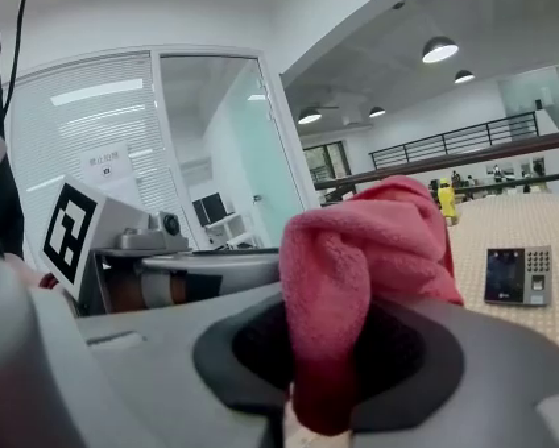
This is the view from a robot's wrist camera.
distance from camera to pixel (356,139) (feet): 22.4
pixel (212,98) camera depth (feet): 5.3
lens-to-pixel (505,120) distance (feet): 9.8
pixel (179,299) depth value (feet): 0.4
pixel (303,115) depth (from camera) (feet): 13.3
pixel (401,29) range from camera (feet): 8.4
Distance (pixel (356,139), pixel (212,98)) (feet): 21.9
depth at pixel (488,265) (feet): 1.1
